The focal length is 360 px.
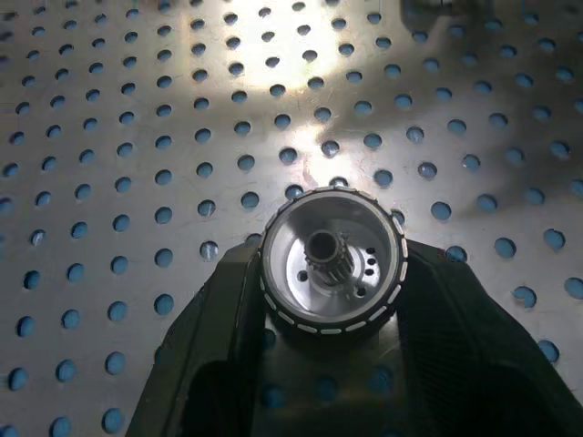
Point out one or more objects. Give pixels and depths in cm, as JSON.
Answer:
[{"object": "held roller", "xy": [334, 267], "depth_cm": 9.0}]

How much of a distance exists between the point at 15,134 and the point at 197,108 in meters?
0.077

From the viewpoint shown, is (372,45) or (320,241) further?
(372,45)

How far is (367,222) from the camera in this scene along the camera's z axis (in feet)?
0.337

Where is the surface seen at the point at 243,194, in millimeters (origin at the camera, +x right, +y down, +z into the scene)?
(-16, -9, 120)

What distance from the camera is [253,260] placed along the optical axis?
97 millimetres

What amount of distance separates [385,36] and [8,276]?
165 mm

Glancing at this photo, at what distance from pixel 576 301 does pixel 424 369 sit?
5.1 centimetres

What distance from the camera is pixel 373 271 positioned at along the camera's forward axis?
0.097 meters

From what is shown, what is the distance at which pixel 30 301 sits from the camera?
0.113 metres

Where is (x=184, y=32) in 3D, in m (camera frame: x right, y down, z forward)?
(-0.048, -0.085, 0.156)

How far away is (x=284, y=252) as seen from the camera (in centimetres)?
10.3

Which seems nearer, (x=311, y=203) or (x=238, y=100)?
(x=311, y=203)

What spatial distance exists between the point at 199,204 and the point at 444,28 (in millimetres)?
121

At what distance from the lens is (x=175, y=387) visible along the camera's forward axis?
0.059m

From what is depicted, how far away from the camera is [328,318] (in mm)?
90

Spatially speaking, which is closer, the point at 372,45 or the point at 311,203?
the point at 311,203

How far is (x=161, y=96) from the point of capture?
0.466ft
